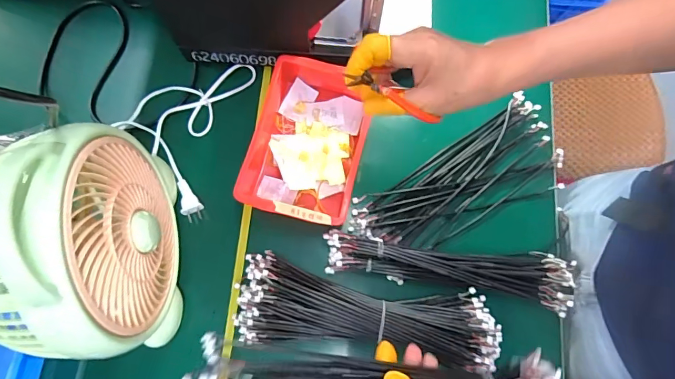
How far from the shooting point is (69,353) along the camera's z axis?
0.334 metres

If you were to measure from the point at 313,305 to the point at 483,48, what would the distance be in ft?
1.034

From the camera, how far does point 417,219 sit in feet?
1.679

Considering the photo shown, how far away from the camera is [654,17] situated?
303 mm

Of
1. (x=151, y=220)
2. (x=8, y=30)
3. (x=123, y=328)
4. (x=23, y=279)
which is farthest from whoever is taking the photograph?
(x=8, y=30)

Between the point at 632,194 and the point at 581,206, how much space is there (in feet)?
0.384

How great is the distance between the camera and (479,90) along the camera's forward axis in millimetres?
321

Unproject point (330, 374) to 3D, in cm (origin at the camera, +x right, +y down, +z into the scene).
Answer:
(-0.5, 13.7, 30.2)

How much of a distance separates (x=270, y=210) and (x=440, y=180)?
219 millimetres

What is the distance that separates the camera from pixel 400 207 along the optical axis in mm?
515

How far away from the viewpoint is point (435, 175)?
0.527 metres

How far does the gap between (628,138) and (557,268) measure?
1.684ft

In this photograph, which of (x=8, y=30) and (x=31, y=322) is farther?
(x=8, y=30)

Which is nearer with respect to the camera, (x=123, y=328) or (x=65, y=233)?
(x=65, y=233)

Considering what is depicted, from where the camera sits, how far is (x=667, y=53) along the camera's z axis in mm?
319

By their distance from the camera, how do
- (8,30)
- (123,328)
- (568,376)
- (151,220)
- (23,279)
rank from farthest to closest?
(8,30) > (568,376) > (151,220) > (123,328) > (23,279)

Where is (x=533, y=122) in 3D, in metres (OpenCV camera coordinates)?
(0.261, -0.090, 0.543)

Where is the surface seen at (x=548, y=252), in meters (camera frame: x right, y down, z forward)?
(0.260, 0.077, 0.504)

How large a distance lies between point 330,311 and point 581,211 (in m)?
0.327

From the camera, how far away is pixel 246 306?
1.528ft

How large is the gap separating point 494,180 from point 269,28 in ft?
1.130

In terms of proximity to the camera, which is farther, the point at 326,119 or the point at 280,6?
the point at 326,119

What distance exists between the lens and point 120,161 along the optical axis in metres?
0.384
